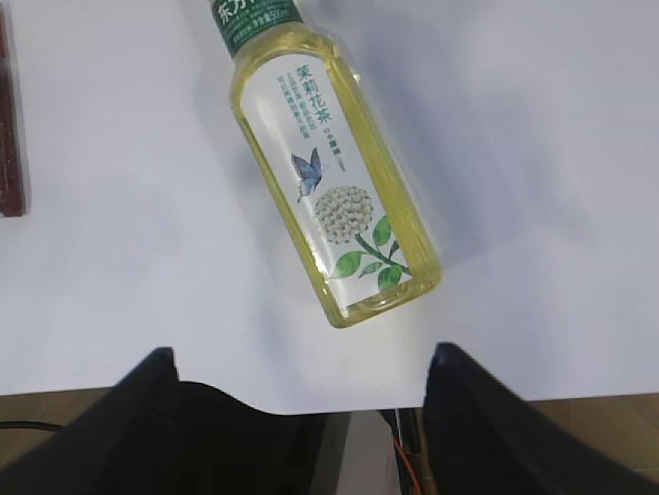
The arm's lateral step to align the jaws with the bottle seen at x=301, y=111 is 0.4 cm to the right.
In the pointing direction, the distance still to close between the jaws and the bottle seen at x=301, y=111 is 14.9 cm.
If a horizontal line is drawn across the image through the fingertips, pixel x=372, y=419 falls below it.
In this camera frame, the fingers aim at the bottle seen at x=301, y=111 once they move up.
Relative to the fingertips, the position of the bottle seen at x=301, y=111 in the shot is higher.
